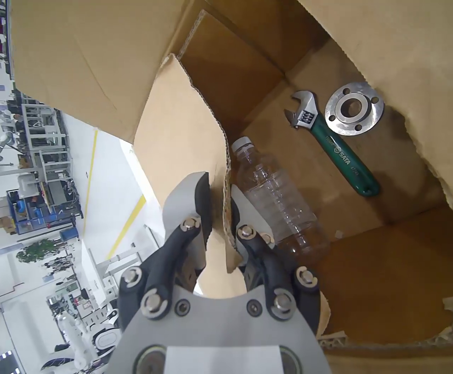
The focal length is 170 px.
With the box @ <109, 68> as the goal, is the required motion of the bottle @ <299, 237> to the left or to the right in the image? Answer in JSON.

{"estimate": "left"}

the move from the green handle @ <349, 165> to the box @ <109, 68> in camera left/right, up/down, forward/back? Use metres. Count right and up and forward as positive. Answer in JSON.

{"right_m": -0.246, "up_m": 0.078, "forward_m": -0.051}

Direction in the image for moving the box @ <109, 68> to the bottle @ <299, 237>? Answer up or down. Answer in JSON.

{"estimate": "down"}

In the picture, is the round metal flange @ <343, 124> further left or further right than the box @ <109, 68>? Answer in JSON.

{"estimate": "right"}

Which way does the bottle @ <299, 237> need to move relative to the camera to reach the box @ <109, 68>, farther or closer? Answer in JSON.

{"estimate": "closer"}

